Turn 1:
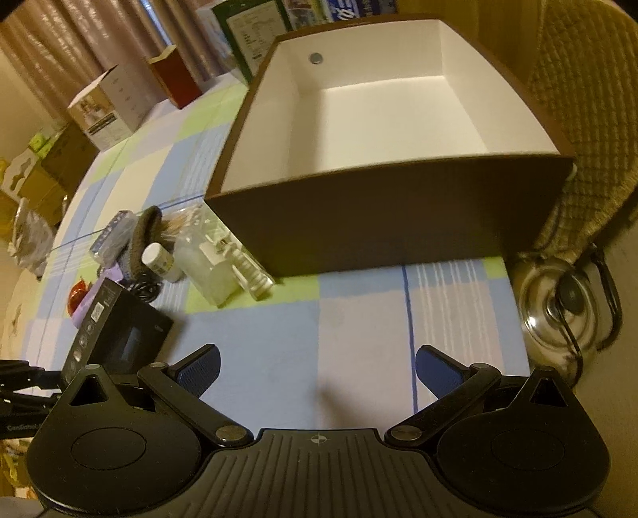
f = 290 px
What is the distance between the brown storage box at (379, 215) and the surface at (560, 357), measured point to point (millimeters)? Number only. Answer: 336
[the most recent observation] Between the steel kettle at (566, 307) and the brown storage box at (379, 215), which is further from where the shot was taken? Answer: steel kettle
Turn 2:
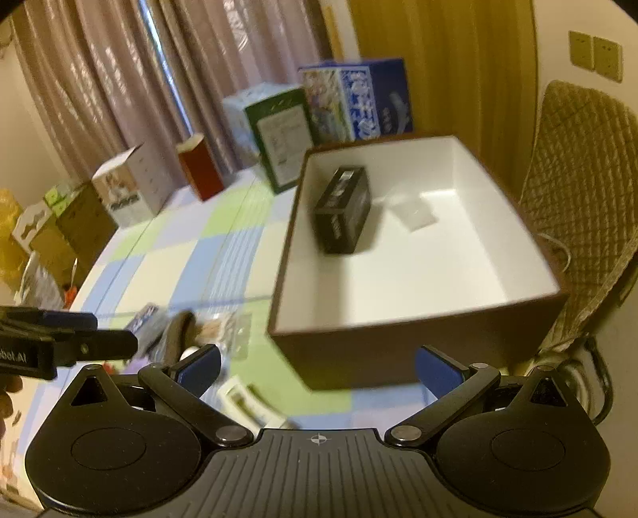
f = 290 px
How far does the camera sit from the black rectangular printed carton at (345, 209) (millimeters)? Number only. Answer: 377
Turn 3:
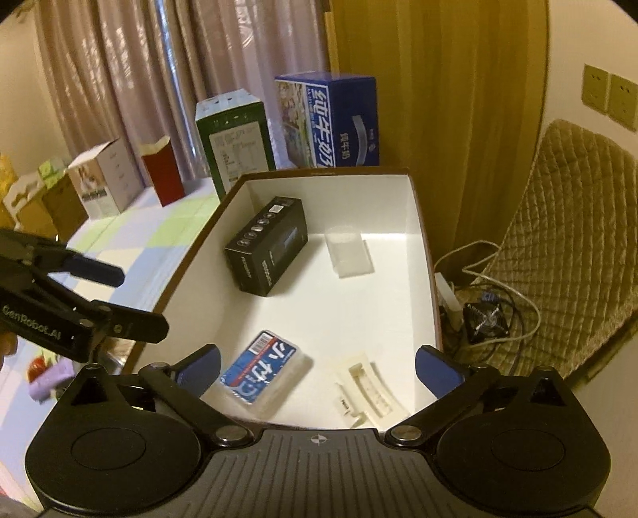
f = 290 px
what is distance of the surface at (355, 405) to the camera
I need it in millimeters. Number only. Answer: 255
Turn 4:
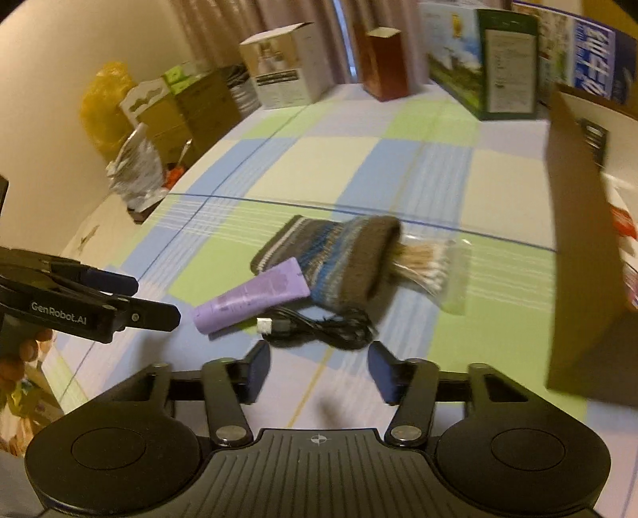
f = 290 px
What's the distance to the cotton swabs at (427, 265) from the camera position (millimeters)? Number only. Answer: 244
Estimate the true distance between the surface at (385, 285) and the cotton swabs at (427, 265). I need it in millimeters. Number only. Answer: 41
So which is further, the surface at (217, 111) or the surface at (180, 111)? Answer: surface at (217, 111)
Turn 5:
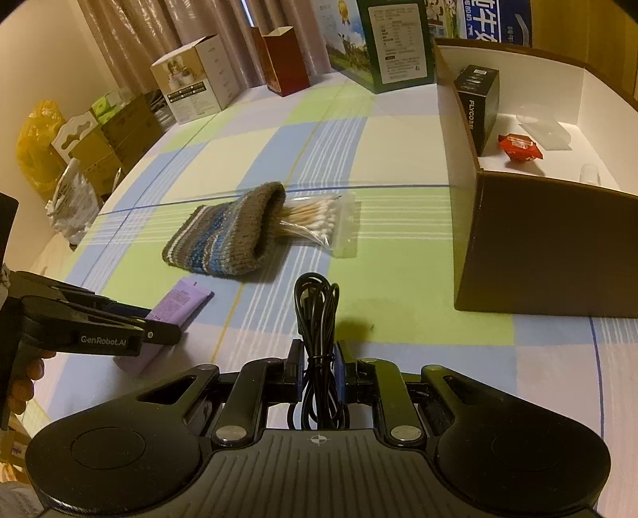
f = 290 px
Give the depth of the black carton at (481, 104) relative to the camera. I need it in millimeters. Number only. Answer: 234
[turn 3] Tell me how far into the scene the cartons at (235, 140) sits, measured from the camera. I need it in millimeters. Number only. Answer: 484
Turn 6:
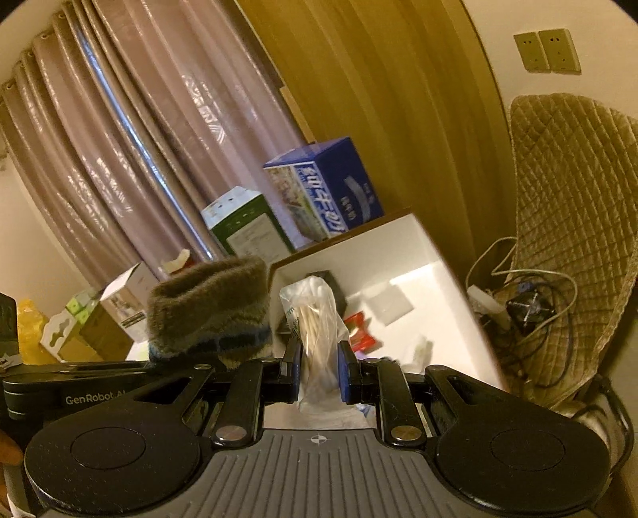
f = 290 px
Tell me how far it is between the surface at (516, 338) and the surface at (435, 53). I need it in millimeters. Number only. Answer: 711
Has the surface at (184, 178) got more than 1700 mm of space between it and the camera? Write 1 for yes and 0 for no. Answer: 0
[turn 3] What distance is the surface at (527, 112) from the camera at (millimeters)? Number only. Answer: 502
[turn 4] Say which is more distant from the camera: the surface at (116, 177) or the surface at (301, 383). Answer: surface at (116, 177)
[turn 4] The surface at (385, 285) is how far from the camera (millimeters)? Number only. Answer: 261
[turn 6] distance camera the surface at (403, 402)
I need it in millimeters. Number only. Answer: 69
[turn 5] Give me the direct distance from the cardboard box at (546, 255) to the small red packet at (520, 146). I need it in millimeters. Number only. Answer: 194
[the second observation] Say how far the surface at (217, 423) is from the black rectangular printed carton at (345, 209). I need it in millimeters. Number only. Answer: 343
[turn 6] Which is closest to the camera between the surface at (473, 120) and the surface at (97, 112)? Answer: surface at (473, 120)
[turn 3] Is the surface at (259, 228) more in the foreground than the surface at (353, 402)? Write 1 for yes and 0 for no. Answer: 0
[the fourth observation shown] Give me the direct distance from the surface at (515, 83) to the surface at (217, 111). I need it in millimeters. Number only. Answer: 1199
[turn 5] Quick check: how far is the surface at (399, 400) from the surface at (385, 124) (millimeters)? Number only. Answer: 396
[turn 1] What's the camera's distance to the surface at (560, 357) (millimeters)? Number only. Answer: 291
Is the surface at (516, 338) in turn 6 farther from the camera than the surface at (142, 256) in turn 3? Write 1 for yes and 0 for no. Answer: 1
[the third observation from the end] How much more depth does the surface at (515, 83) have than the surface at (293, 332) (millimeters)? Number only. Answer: 86
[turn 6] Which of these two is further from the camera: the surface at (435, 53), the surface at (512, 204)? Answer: surface at (512, 204)
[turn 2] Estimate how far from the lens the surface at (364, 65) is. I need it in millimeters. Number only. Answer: 420
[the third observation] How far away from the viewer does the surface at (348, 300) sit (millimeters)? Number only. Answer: 377
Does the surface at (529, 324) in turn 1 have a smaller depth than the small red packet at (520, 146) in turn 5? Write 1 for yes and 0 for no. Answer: 0
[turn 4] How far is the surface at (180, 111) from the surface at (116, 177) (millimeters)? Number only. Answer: 363
